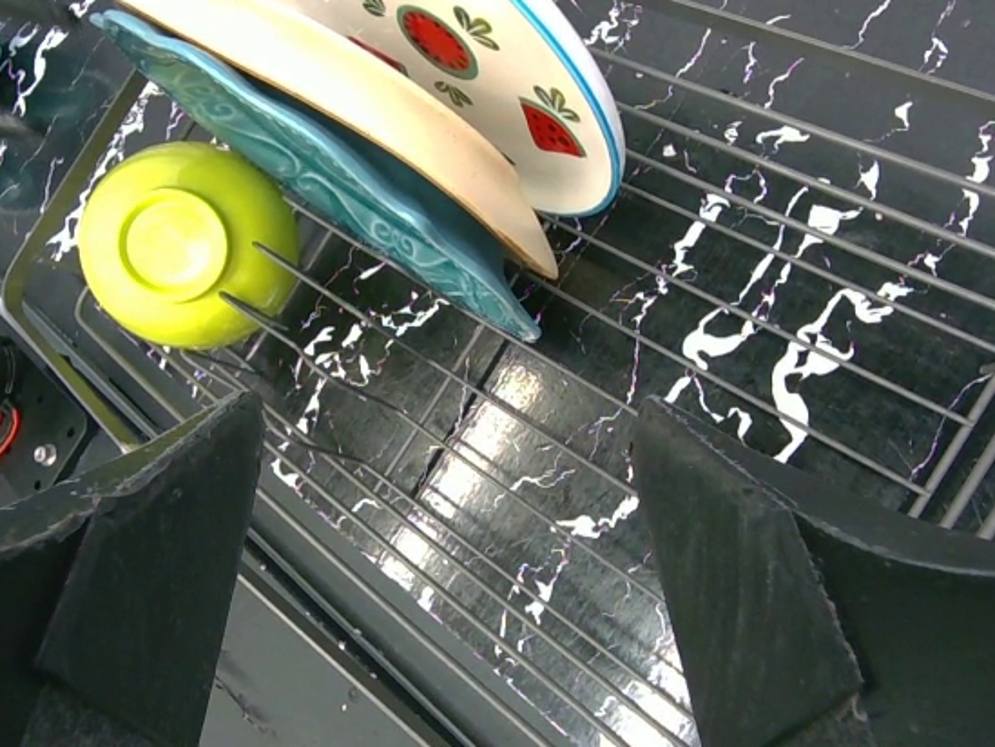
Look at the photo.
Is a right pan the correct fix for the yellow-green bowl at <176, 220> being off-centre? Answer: No
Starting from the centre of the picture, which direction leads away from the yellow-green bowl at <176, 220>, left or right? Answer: Right
